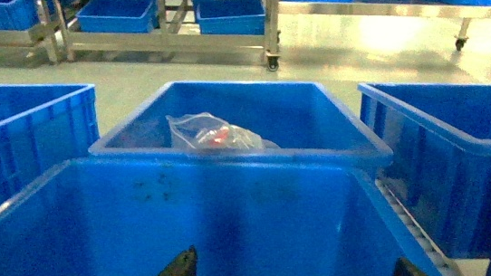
Operator: Where does the large bright-blue crate seen at column 104, row 208 sit laterally compared with the fingertips?
Robot: left: 172 mm
Operator: What's the remaining forward stroke to the large bright-blue crate seen at column 104, row 208?
Robot: 260 mm
